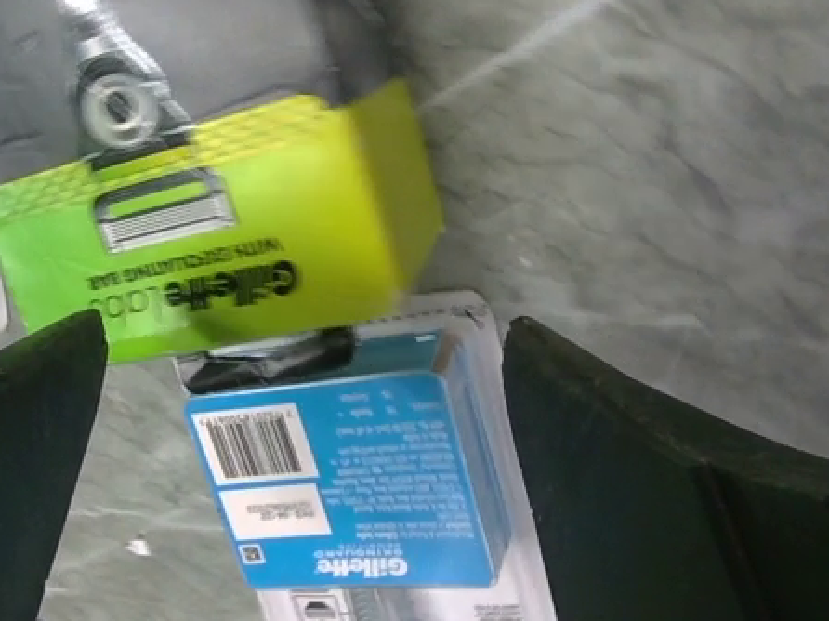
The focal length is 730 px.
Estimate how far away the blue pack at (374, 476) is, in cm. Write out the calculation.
True span: about 8.4 cm
Edge pixels: (224, 516), (489, 447)
Apparent span = sqrt((489 - 224)^2 + (516 - 447)^2) = 274 px
Distance = focal length * true span / apparent span = 730 * 8.4 / 274 = 22.4 cm
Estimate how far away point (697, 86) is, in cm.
17.0
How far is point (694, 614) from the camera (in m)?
0.071
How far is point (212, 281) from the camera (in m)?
0.163
